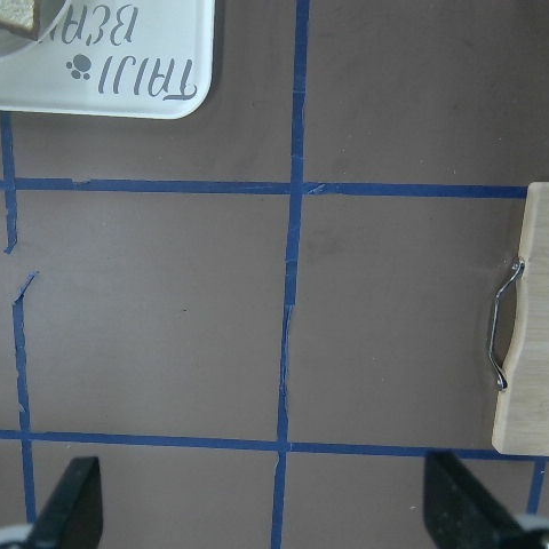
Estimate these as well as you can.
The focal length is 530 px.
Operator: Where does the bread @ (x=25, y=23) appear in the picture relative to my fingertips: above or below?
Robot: above
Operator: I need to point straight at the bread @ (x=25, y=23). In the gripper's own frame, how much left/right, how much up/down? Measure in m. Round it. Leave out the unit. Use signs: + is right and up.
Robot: (-0.15, 0.21)
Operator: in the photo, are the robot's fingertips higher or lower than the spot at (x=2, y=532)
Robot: higher
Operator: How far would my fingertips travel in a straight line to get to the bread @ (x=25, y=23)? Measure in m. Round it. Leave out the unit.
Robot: 0.36
